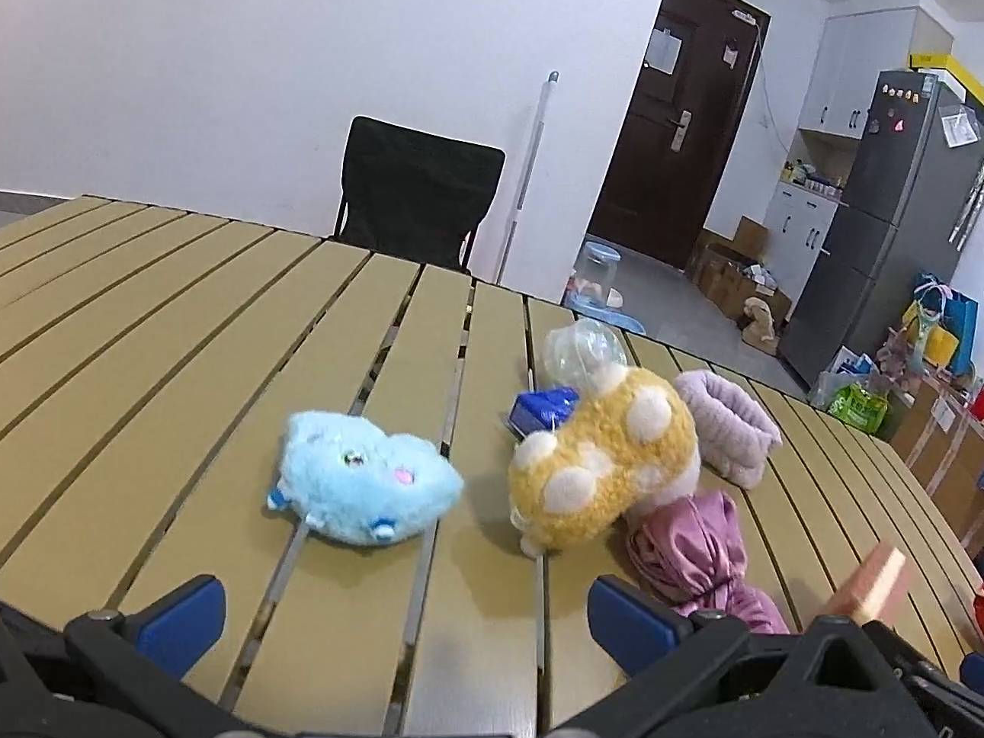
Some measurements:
(1) On a slide of this picture viewed from its reverse side, which way from the blue plush toy at pixel (x=357, y=483) is the yellow-and-white plush toy at pixel (x=624, y=452), left or right?
Solution: Left.
(2) Is it accurate to tell a viewer of this photo that the blue plush toy at pixel (x=357, y=483) sits on the left side of the yellow-and-white plush toy at pixel (x=624, y=452)?
Solution: Yes.
